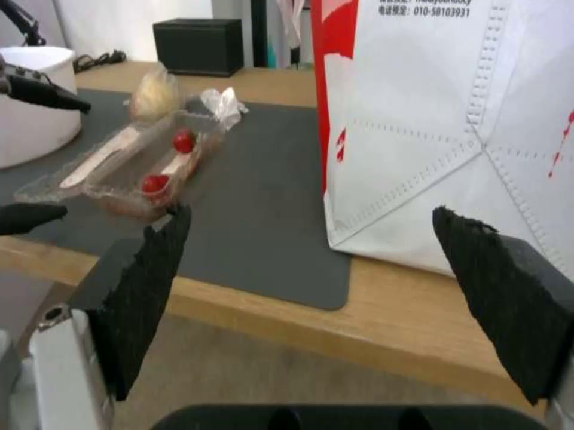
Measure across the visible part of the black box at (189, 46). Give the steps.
Physical size ≈ 22.7 cm
Opposite edges: (156, 46), (242, 47)
Size in pixels = √((242 − 156)² + (47 − 46)²) = 86 px
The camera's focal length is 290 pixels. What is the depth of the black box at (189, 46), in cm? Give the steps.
Distance from the camera = focal length × physical size ÷ size in pixels = 290 × 22.7 ÷ 86 = 76.5 cm
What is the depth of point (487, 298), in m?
0.095
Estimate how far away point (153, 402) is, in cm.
106.1
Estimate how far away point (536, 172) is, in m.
0.196
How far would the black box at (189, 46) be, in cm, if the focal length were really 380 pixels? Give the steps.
Distance from the camera = focal length × physical size ÷ size in pixels = 380 × 22.7 ÷ 86 = 100.3 cm
